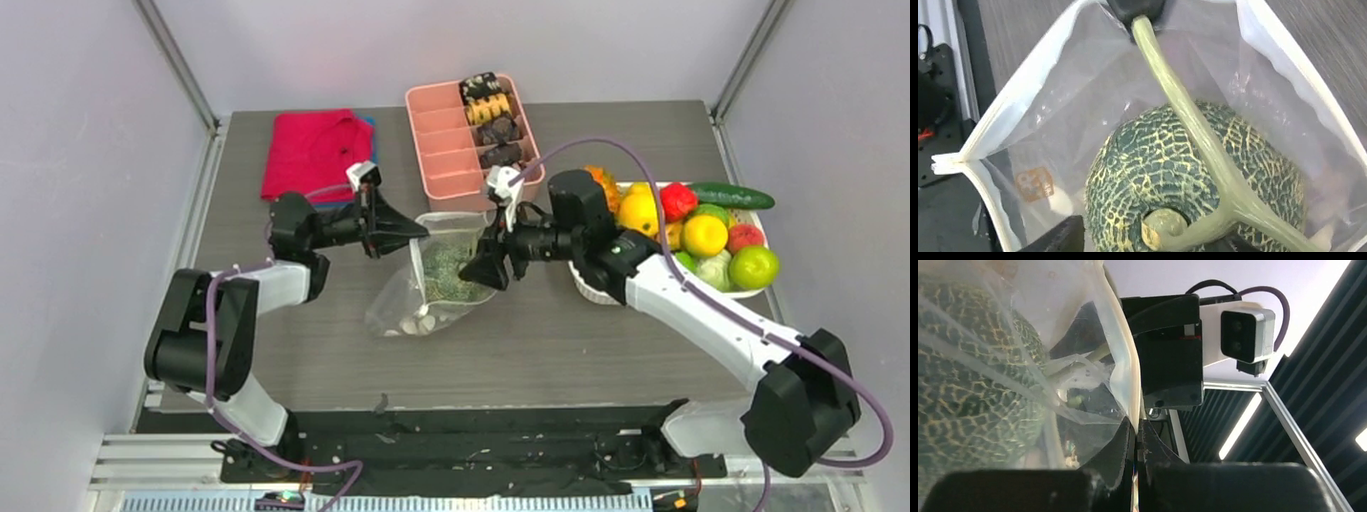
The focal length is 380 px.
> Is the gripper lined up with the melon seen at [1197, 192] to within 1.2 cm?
no
